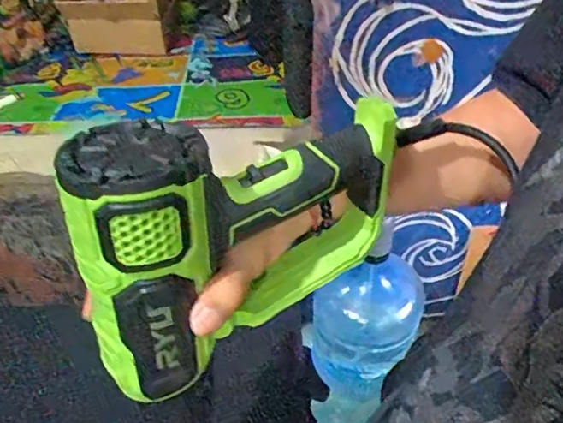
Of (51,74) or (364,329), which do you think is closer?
(364,329)

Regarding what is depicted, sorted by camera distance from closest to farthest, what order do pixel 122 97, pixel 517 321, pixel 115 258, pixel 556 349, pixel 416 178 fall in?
pixel 556 349 → pixel 517 321 → pixel 115 258 → pixel 416 178 → pixel 122 97

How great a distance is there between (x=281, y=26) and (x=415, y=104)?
665mm

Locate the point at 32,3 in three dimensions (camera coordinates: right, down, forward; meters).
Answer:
(-0.695, -0.580, 1.462)

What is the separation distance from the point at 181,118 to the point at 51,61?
49.7cm

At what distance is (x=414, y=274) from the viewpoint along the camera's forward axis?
573 mm

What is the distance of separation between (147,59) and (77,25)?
8.37 inches

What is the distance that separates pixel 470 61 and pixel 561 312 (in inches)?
35.26

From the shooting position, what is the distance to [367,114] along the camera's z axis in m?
0.324

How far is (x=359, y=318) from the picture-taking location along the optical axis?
1.922ft

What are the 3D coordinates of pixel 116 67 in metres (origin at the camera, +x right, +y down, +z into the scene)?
(-0.472, -0.413, 1.498)

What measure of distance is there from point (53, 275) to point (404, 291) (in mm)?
1020

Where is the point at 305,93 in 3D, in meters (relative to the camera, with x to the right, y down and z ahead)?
(0.061, -0.305, 1.356)

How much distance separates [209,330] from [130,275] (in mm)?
55

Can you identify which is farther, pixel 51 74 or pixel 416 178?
pixel 51 74

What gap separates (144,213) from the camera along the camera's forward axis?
246 mm

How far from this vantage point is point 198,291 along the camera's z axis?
0.295m

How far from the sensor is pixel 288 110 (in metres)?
1.335

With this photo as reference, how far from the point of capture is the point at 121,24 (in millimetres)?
1527

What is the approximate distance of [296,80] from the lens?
1.402 metres

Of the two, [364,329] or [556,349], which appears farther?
[364,329]

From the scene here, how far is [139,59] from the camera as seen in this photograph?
1512 mm

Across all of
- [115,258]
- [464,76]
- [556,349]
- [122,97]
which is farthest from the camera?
[122,97]
